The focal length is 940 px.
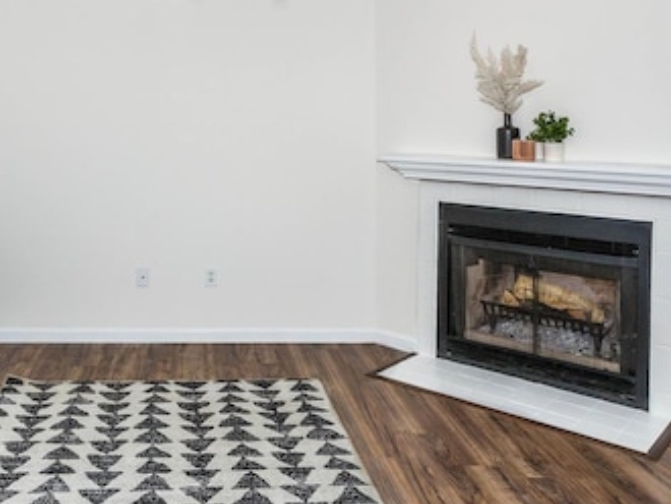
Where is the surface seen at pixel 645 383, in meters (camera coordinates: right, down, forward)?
(1.42, 0.60, 4.38)

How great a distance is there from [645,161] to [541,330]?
998 millimetres

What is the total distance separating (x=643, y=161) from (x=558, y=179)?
0.38m

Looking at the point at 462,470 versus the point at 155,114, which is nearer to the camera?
the point at 462,470

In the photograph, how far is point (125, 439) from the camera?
390cm

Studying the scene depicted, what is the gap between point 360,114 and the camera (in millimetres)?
5734

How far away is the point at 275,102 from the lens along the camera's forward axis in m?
5.70

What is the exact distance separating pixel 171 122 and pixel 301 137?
79 centimetres

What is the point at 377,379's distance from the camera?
5001mm

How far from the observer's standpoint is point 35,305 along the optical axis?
5.67 meters

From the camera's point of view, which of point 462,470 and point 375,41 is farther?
point 375,41

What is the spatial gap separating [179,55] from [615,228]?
2.74 metres

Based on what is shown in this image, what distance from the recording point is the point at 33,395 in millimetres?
4500

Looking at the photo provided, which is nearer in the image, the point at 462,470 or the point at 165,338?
the point at 462,470

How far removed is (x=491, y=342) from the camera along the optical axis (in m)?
5.06

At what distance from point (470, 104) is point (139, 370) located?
2.32 m

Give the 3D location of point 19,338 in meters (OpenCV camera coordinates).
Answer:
(-1.95, 0.53, 5.65)

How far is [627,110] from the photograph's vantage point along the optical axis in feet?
14.7

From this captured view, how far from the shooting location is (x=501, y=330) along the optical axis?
16.6 ft

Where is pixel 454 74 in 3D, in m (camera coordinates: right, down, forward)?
(0.64, -0.97, 5.21)

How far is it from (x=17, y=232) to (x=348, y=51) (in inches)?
90.3
